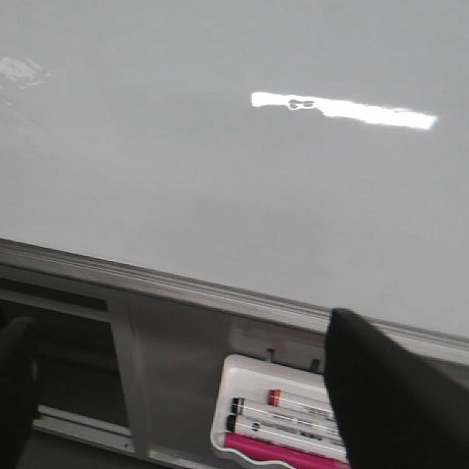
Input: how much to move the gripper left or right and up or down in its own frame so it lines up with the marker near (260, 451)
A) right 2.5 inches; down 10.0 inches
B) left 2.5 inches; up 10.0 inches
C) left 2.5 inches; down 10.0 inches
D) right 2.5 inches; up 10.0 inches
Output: A) right 2.5 inches; down 10.0 inches
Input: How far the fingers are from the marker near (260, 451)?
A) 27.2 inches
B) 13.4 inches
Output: B) 13.4 inches
